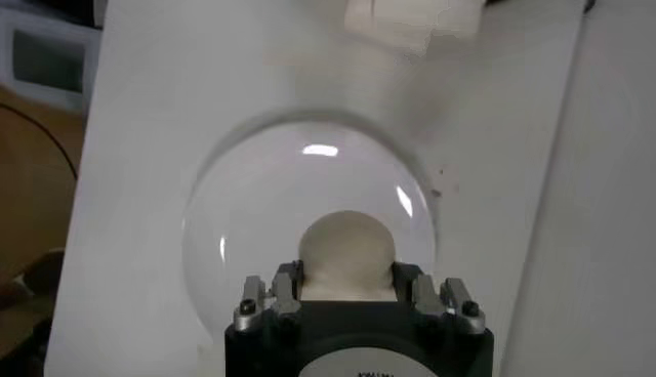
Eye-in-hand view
Input: Pixel x=276, y=150 is how far from the camera, in centimetres? Digits only.
Output: 40.7
Input: Range to pixel x=544, y=331, in centimetres? Digits only.
Output: 44.1
Input: Tell me whether pixel x=637, y=163 is closer to the camera than pixel x=529, y=162.
Output: yes
Input: is pixel x=106, y=255 further away than 17 cm from cam
Output: yes
